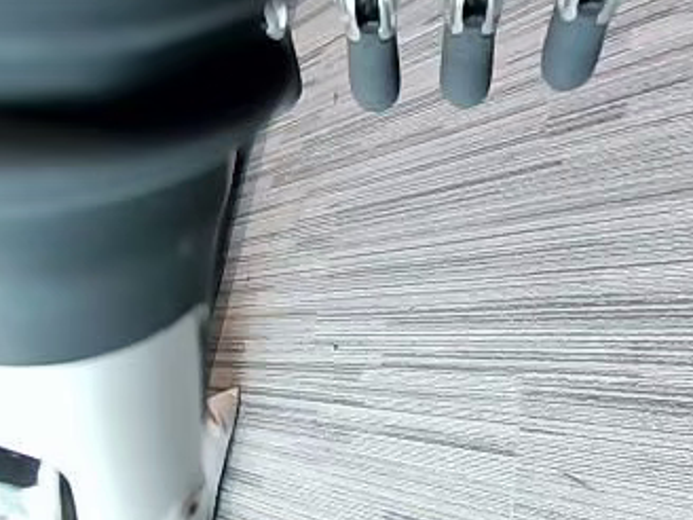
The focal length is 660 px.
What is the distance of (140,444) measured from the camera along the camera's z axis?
9.2cm

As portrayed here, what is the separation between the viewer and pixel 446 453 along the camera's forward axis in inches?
35.23

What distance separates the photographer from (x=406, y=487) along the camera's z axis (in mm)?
931

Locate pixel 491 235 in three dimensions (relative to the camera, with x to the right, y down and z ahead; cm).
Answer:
(20.2, -3.4, 93.5)

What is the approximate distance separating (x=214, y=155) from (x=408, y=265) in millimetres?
983

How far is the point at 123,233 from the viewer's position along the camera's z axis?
0.068 metres

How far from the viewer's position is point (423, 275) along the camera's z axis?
3.316 ft

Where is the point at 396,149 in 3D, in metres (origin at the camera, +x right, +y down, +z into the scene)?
(0.085, -0.191, 1.144)

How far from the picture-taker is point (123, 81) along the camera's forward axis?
0.056 meters

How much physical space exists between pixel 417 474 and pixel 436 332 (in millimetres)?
193

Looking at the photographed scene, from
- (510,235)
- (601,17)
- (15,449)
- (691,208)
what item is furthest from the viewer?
(510,235)

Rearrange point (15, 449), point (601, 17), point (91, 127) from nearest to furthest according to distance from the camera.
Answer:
point (91, 127) < point (15, 449) < point (601, 17)

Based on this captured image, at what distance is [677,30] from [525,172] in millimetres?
246

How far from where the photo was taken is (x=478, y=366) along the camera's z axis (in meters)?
0.894

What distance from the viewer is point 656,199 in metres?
0.767

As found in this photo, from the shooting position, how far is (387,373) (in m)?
1.012

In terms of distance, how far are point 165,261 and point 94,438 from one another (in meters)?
0.029

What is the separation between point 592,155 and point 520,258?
158 mm

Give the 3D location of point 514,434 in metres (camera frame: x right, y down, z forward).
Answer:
(0.204, 0.212, 0.829)

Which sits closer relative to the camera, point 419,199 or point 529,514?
point 529,514

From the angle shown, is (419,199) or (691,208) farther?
(419,199)

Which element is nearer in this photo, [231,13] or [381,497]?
[231,13]

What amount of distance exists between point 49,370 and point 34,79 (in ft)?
0.125
